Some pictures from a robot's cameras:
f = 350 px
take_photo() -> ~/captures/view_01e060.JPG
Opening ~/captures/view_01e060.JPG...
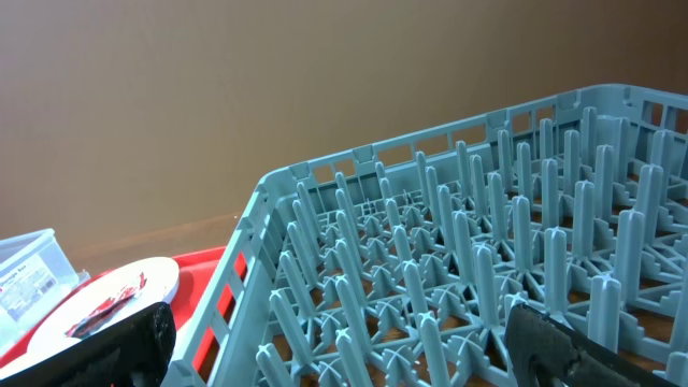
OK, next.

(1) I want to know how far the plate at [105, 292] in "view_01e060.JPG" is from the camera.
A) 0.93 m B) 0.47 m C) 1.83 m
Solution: B
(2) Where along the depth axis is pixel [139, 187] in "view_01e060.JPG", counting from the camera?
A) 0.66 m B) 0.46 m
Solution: A
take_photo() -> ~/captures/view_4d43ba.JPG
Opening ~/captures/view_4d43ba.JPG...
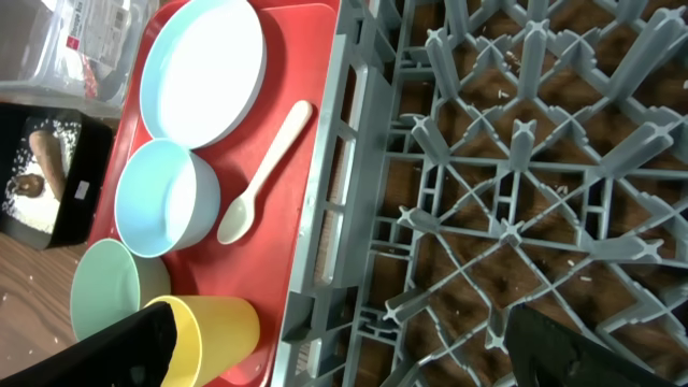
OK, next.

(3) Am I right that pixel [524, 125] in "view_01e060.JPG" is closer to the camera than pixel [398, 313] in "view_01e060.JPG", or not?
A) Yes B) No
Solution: B
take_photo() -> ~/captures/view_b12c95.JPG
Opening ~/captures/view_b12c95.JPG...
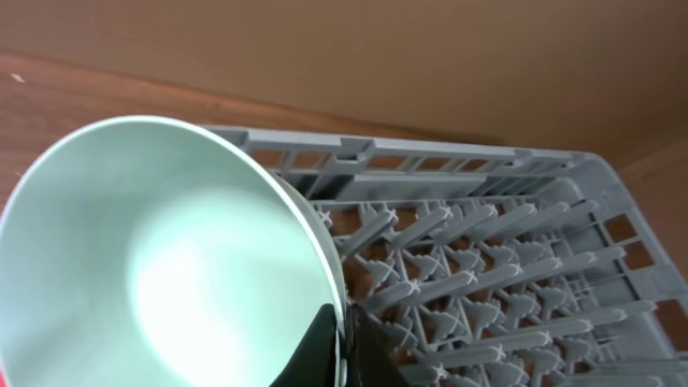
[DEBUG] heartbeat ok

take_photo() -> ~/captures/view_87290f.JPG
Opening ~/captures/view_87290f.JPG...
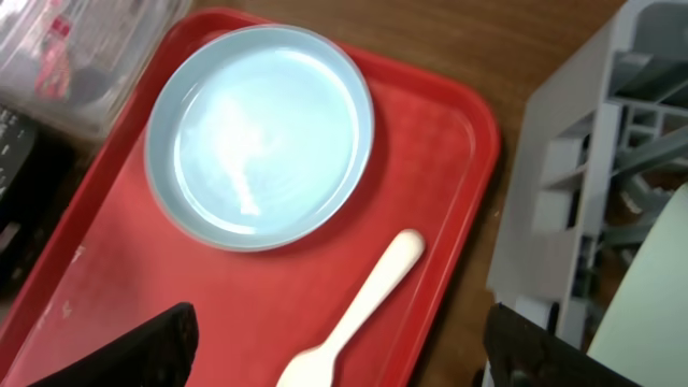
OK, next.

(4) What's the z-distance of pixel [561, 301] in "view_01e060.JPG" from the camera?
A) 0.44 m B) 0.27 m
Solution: B
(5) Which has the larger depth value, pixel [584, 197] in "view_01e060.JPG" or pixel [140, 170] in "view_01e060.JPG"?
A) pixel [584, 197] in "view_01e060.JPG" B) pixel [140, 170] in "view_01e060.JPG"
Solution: B
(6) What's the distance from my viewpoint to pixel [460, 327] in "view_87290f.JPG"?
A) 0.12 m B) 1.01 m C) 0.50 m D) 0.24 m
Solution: D
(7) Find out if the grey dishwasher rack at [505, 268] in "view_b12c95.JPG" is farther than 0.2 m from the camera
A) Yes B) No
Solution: A
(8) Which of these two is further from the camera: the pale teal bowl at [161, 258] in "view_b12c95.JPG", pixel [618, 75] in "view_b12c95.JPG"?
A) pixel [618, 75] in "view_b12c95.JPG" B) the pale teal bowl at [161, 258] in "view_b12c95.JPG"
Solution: A
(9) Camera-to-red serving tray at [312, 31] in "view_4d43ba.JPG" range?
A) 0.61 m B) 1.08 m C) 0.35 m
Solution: C
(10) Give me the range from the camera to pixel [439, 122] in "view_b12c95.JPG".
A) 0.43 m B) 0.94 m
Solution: A
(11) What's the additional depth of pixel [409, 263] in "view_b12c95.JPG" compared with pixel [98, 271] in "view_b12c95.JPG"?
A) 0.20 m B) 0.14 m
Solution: A
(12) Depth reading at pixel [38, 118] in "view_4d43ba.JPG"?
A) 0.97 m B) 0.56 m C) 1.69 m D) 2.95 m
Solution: B
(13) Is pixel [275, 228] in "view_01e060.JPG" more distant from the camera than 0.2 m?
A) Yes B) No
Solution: A
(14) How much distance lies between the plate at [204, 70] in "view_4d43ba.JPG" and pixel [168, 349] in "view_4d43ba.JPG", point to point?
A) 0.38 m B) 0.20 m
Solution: A
